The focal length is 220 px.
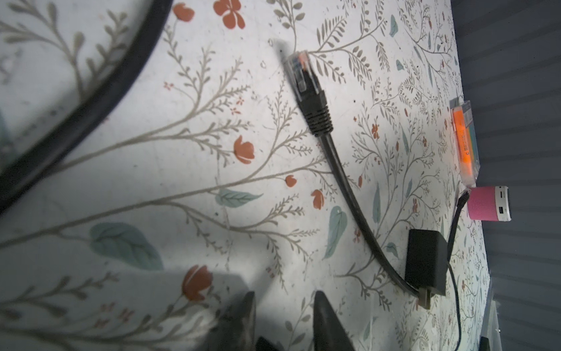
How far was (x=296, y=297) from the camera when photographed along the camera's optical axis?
0.383ft

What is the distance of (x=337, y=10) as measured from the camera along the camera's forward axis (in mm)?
168

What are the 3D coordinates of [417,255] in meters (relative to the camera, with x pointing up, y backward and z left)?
(-0.071, -0.211, -0.131)

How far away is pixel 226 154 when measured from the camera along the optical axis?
9.7 centimetres

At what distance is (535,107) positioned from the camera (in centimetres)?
45.7

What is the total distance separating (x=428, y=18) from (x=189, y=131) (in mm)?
431

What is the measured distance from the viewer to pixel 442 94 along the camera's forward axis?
0.37 m

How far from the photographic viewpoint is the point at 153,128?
7.8 centimetres

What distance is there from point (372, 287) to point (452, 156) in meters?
0.33

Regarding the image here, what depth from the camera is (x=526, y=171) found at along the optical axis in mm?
488

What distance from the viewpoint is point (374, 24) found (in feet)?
0.69

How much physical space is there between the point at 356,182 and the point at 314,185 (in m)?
0.05

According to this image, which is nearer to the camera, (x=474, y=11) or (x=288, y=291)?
(x=288, y=291)

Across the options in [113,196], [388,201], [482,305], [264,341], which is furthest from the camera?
[482,305]

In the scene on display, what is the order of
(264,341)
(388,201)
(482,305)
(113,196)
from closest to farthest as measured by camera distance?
(113,196) < (264,341) < (388,201) < (482,305)

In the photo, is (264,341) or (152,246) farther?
(264,341)

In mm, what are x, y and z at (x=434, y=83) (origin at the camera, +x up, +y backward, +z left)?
(131, -339, -234)

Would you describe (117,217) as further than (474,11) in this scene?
No

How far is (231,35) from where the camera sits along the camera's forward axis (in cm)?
10.3

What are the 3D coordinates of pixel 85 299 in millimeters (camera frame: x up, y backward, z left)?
(-33, -64, 55)

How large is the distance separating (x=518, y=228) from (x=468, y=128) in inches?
12.11

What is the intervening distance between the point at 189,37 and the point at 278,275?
4.12 inches

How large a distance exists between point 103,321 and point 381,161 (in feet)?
0.66
